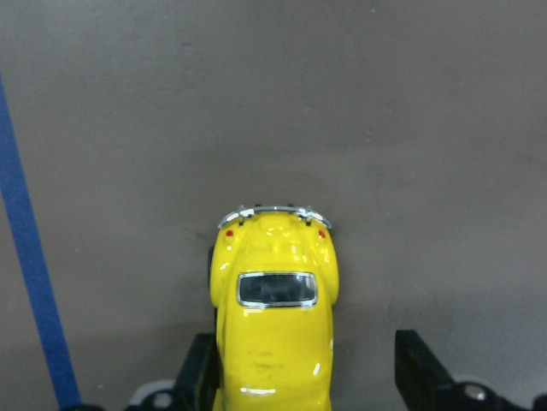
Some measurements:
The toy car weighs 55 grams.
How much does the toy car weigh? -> The toy car weighs 55 grams.
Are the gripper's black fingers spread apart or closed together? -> Spread apart.
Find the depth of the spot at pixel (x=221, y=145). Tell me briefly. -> Approximately 0.149 m.
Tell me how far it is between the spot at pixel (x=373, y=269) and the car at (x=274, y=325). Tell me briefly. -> Approximately 0.056 m.
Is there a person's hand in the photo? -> No, there is no person's hand in view.
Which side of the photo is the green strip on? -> The strip is blue, on the left.
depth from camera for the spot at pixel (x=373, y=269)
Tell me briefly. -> Depth: 0.162 m.
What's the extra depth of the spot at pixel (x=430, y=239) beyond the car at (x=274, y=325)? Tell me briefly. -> Estimated 0.036 m.
